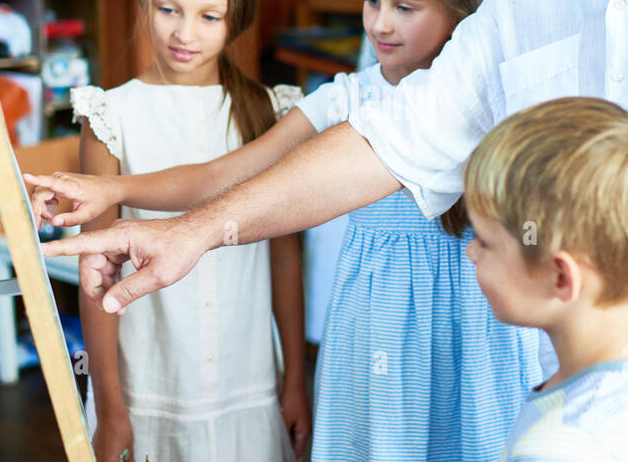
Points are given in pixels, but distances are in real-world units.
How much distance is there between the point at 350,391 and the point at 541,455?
0.72m

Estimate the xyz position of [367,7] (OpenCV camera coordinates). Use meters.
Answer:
(0.08, -0.35, 1.79)

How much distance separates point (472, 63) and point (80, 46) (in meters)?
3.38

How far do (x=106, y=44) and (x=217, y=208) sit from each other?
10.9 ft

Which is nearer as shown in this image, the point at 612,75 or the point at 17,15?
the point at 612,75

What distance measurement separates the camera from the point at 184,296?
1.93 m

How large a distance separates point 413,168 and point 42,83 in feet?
9.58

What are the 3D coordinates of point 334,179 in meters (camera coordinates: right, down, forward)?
(0.03, -0.07, 1.51)

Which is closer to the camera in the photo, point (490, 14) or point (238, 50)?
point (490, 14)

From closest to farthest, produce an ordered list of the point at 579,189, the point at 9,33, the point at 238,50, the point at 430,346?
1. the point at 579,189
2. the point at 430,346
3. the point at 238,50
4. the point at 9,33

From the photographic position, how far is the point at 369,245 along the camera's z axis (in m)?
1.81

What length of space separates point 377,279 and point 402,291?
0.05 metres

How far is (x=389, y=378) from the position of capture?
171cm

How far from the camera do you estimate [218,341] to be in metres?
1.95

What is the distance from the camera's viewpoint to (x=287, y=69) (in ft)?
16.4

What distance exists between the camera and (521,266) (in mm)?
1063

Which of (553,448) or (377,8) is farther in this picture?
(377,8)

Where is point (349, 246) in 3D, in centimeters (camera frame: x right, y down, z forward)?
(6, 2, 184)

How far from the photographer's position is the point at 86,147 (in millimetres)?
1878

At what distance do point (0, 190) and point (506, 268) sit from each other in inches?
19.4

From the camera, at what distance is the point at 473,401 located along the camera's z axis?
1.67m

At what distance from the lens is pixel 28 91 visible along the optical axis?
4.10 m

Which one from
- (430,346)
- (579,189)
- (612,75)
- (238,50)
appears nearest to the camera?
(579,189)
